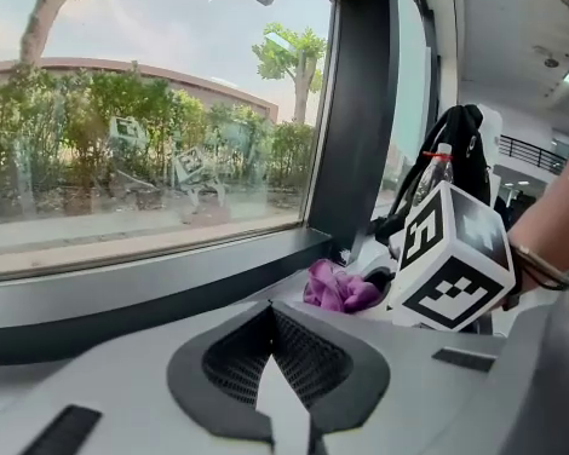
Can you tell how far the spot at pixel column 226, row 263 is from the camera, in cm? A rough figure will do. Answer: 23 cm
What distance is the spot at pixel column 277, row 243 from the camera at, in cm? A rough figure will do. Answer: 31 cm
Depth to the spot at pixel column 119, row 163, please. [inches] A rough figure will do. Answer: 6 in
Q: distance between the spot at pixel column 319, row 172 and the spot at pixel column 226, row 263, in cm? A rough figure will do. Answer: 27 cm
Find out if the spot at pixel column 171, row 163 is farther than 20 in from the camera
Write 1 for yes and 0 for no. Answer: 0
